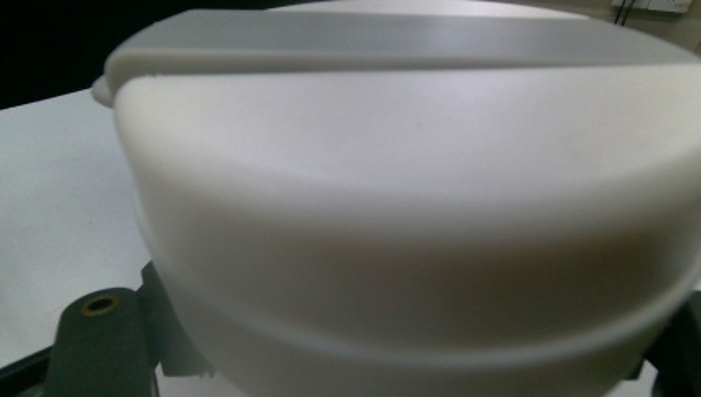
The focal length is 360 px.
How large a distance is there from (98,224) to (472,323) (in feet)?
0.68

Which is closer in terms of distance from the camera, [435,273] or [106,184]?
[435,273]

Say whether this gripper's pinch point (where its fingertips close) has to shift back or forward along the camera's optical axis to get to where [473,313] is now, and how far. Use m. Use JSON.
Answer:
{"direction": "back", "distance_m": 0.065}

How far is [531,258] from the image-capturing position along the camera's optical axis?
0.155 feet

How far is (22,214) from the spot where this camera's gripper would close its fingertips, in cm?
20.8

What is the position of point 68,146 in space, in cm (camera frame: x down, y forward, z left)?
(-3.8, 25.6, 20.2)

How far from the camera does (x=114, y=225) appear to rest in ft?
0.62

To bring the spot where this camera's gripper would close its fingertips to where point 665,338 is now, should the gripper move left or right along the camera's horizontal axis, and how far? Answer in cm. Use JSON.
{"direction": "right", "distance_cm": 4.4}

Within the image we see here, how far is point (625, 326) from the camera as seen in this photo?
5.7cm

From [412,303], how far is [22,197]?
0.847ft

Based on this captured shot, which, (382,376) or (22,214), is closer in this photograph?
(382,376)

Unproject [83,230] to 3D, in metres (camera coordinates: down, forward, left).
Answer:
(0.016, 0.186, 0.139)

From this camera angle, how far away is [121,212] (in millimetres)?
198

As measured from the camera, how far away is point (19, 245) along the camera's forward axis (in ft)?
0.59

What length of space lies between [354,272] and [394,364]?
14 millimetres

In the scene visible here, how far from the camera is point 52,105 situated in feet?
1.03

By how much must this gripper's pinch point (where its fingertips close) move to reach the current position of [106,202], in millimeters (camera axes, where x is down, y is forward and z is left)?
(-6, 93, 149)

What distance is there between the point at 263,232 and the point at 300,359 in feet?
0.06

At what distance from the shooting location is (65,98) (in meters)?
0.33

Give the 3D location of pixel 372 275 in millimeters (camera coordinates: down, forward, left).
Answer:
(10, 45, -3)

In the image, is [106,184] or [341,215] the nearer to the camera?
[341,215]

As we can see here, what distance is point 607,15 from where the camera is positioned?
103.1 cm

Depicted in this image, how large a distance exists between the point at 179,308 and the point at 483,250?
0.163 ft

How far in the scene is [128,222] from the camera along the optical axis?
0.19 metres

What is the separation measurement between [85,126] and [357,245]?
12.65 inches
